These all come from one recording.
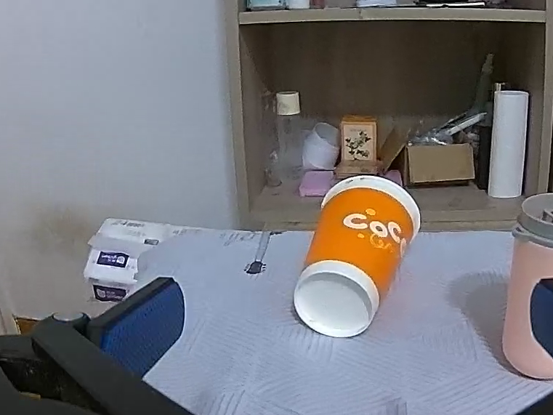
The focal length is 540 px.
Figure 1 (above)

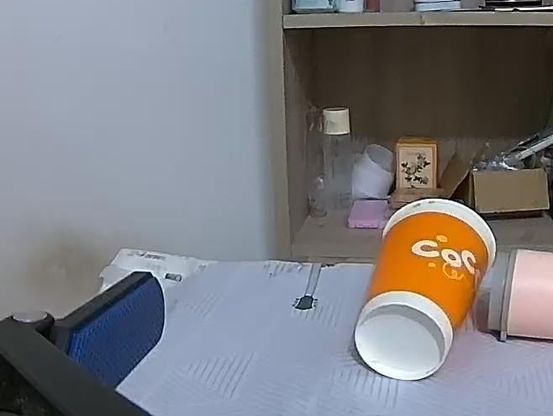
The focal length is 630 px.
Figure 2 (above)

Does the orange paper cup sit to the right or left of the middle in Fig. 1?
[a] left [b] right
[b]
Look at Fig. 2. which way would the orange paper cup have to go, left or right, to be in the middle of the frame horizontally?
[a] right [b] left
[b]
